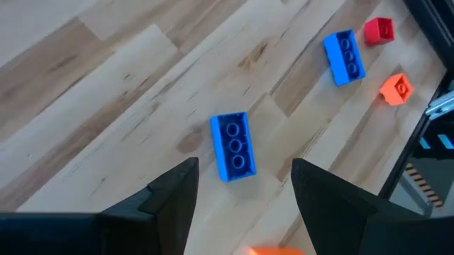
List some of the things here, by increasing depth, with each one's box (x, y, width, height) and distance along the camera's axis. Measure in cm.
blue toy brick: [210, 112, 46, 69], 23.1 cm
blue toy brick: [323, 30, 42, 56], 29.1 cm
red toy brick: [364, 18, 30, 28], 31.6 cm
orange toy brick: [380, 74, 33, 32], 32.4 cm

